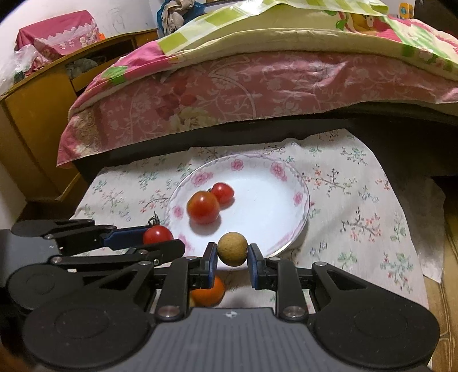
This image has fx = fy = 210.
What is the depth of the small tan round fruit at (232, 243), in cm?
14.4
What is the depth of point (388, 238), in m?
0.21
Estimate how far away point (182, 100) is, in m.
0.34
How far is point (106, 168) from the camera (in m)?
0.45
